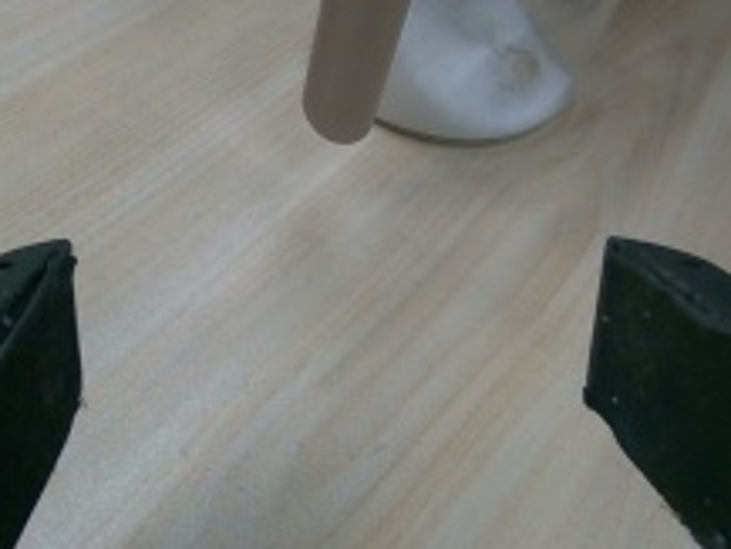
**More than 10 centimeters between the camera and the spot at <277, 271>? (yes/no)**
Yes

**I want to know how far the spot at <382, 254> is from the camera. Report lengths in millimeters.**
177 millimeters

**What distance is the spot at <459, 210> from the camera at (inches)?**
7.5 inches

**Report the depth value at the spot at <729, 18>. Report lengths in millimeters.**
270 millimeters

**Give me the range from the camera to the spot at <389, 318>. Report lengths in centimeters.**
16.7 centimeters

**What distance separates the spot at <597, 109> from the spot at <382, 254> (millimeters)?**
93 millimeters

